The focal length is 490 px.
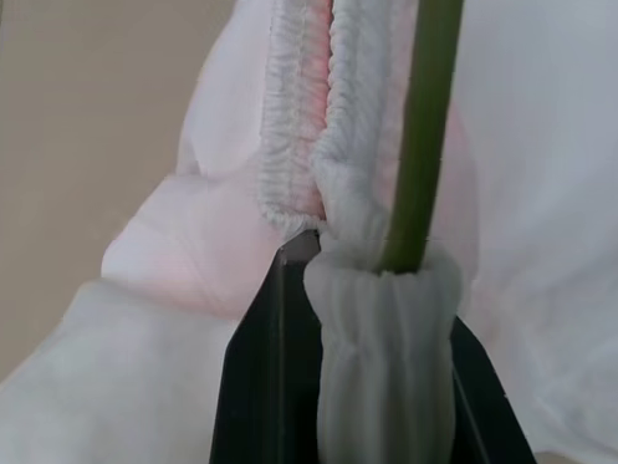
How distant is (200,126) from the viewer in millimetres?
218

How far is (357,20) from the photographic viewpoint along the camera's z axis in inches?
3.49

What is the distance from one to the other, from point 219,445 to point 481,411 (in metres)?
0.033

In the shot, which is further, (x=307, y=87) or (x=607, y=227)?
(x=607, y=227)

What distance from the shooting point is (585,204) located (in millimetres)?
186

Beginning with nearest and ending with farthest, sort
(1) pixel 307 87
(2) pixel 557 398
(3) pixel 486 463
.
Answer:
1. (3) pixel 486 463
2. (1) pixel 307 87
3. (2) pixel 557 398

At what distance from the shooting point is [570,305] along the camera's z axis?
182mm

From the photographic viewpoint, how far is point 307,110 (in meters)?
0.094

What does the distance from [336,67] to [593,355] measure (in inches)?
5.91

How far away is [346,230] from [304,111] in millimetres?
34

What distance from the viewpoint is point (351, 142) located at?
83 mm

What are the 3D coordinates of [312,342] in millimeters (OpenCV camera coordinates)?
(1, 15, 66)

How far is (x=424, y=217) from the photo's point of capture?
65 millimetres

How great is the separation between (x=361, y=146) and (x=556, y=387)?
0.460 ft

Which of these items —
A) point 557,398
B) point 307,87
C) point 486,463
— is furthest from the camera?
point 557,398

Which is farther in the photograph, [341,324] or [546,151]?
[546,151]

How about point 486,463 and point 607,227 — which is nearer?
point 486,463

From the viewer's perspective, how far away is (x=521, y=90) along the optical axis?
0.653 ft

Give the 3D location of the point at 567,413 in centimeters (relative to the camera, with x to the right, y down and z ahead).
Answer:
(8.9, 6.3, 17.3)

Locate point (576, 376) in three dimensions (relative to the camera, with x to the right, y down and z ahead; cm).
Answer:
(9.4, 5.1, 17.7)

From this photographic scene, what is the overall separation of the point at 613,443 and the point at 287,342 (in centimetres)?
15.8

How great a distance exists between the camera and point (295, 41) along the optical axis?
0.096m
